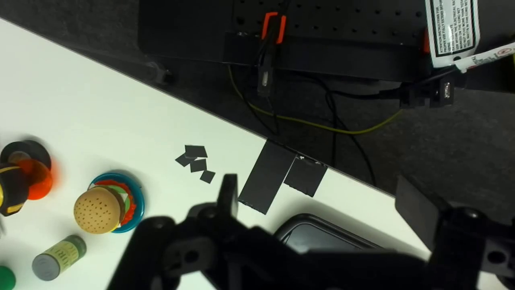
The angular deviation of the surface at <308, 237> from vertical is 84 deg.
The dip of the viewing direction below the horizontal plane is 80 deg.
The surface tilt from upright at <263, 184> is 90 deg.
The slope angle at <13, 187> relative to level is 83 deg.
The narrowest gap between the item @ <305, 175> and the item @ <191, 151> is 12.5cm.
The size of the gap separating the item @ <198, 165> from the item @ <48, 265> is 21.8cm.
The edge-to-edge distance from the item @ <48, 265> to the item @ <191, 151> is 22.6cm.
